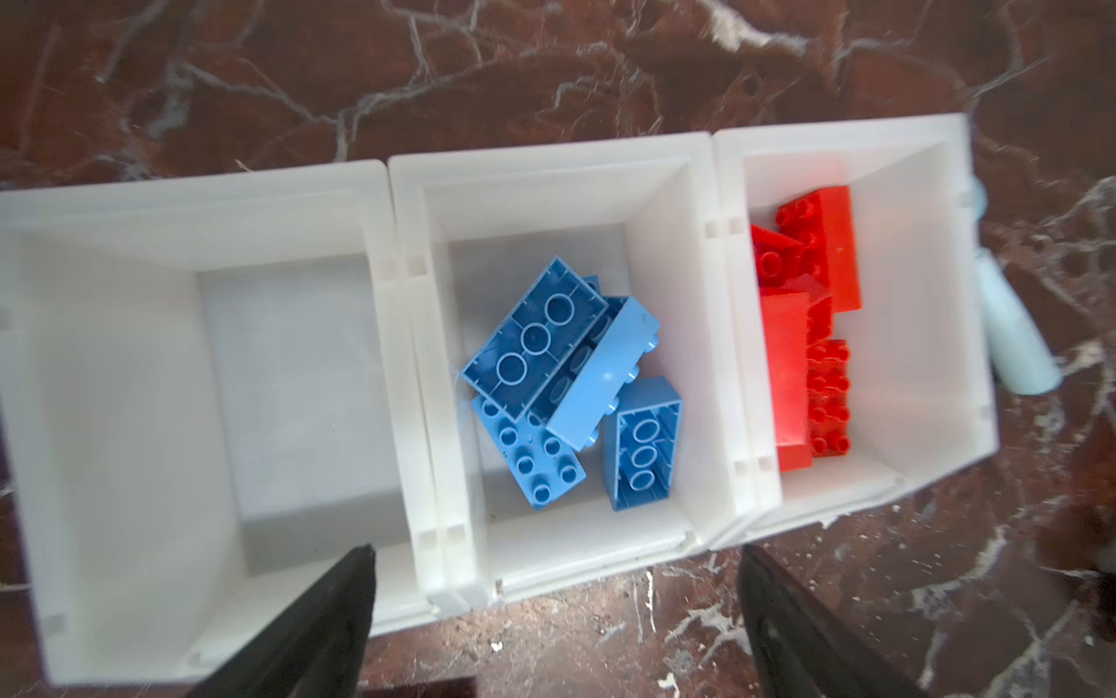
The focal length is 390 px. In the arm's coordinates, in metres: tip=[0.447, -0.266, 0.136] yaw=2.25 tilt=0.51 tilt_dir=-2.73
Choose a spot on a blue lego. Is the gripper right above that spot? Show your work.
Blue lego: pixel (641, 427)
Spot straight below the gripper: (521, 463)
Offset right in the image: about 0.058 m
Offset up in the image: about 0.016 m
Image right, in the arm's axes = (cos(yaw), sin(yaw)) = (cos(2.25), sin(2.25)) = (-0.628, 0.778)
Image up, in the arm's axes = (-sin(yaw), cos(yaw)) = (-0.778, -0.628)
Move = offset right * image right + offset up * image up = 0.058 * (-0.628, 0.778) + 0.016 * (-0.778, -0.628) = (-0.049, 0.035) m
Goal = tip + move = (0.447, -0.266) + (-0.049, 0.035) = (0.398, -0.231) m
Length of the move = sqrt((-0.049)^2 + 0.035^2) = 0.060 m
Lined up (within 0.02 m)? 0.060 >= 0.02, so no
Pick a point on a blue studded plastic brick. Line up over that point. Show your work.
Blue studded plastic brick: pixel (536, 338)
Spot straight below the gripper: (521, 463)
Offset right in the image: about 0.005 m
Offset up in the image: about 0.056 m
Image right, in the arm's axes = (cos(yaw), sin(yaw)) = (cos(2.25), sin(2.25)) = (-0.628, 0.778)
Image up, in the arm's axes = (-sin(yaw), cos(yaw)) = (-0.778, -0.628)
Move = offset right * image right + offset up * image up = 0.005 * (-0.628, 0.778) + 0.056 * (-0.778, -0.628) = (-0.047, -0.031) m
Goal = tip + move = (0.447, -0.266) + (-0.047, -0.031) = (0.400, -0.297) m
Length of the move = sqrt((-0.047)^2 + (-0.031)^2) = 0.056 m
Already lined up (within 0.02 m)? 0.056 >= 0.02, so no
